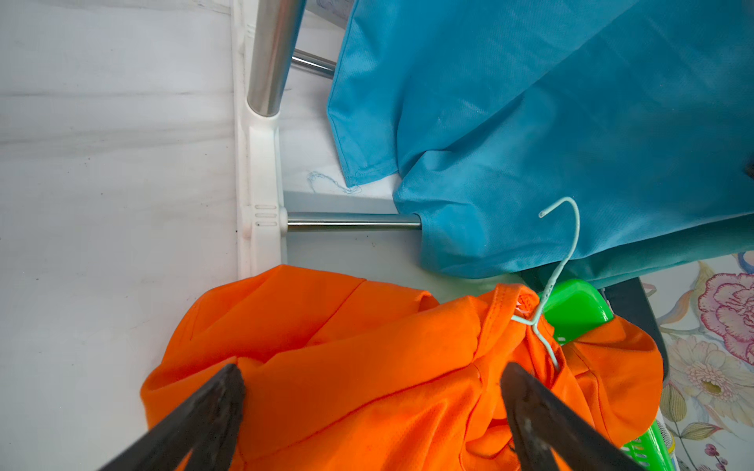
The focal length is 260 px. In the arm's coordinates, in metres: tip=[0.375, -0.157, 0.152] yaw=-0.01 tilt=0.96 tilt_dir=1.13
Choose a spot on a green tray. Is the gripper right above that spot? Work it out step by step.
Green tray: pixel (571, 309)
Where the gripper would land: (348, 373)
Gap right in the image ≈ 0.305 m
Gap up in the image ≈ 0.042 m
Image right, in the arm's axes = (cos(yaw), sin(yaw)) = (cos(-0.01), sin(-0.01)) = (1.000, -0.010)
Image up, in the arm's axes = (-sin(yaw), cos(yaw)) = (0.010, 1.000)
Move = gap right × image right + gap up × image up = 0.305 × (1.000, -0.010) + 0.042 × (0.010, 1.000) = (0.305, 0.039) m
New position = tip + move = (0.375, -0.157) + (0.305, 0.039) = (0.680, -0.118) m
Distance to move = √(0.305² + 0.039²) = 0.307 m
Lined up (within 0.02 m)? 0.307 ≥ 0.02, so no
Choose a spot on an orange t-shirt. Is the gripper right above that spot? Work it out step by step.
Orange t-shirt: pixel (347, 326)
Where the gripper would land: (348, 373)
Gap right in the image ≈ 0.008 m
Gap up in the image ≈ 0.019 m
Image right, in the arm's axes = (cos(yaw), sin(yaw)) = (cos(-0.01), sin(-0.01)) = (1.000, -0.010)
Image up, in the arm's axes = (-sin(yaw), cos(yaw)) = (0.010, 1.000)
Move = gap right × image right + gap up × image up = 0.008 × (1.000, -0.010) + 0.019 × (0.010, 1.000) = (0.008, 0.019) m
New position = tip + move = (0.375, -0.157) + (0.008, 0.019) = (0.383, -0.138) m
Distance to move = √(0.008² + 0.019²) = 0.021 m
Lined up (within 0.02 m)? 0.021 ≥ 0.02, so no
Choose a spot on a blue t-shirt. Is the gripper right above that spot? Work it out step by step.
Blue t-shirt: pixel (529, 122)
Where the gripper would land: (348, 373)
Gap right in the image ≈ 0.181 m
Gap up in the image ≈ 0.197 m
Image right, in the arm's axes = (cos(yaw), sin(yaw)) = (cos(-0.01), sin(-0.01)) = (1.000, -0.010)
Image up, in the arm's axes = (-sin(yaw), cos(yaw)) = (0.010, 1.000)
Move = gap right × image right + gap up × image up = 0.181 × (1.000, -0.010) + 0.197 × (0.010, 1.000) = (0.183, 0.195) m
New position = tip + move = (0.375, -0.157) + (0.183, 0.195) = (0.558, 0.038) m
Distance to move = √(0.183² + 0.195²) = 0.267 m
Lined up (within 0.02 m)? 0.267 ≥ 0.02, so no
